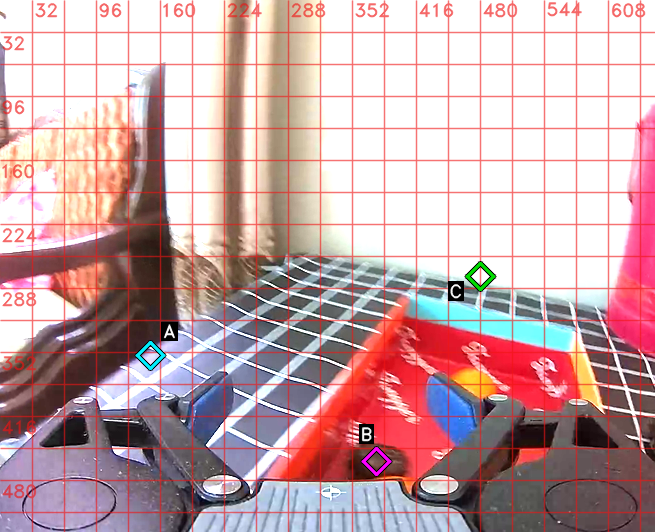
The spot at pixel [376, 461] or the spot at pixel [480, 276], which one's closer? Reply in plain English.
The spot at pixel [376, 461] is closer to the camera.
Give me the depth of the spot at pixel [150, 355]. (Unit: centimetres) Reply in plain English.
Close to 31.7 centimetres.
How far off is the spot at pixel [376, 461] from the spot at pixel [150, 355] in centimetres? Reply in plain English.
Close to 23.9 centimetres.
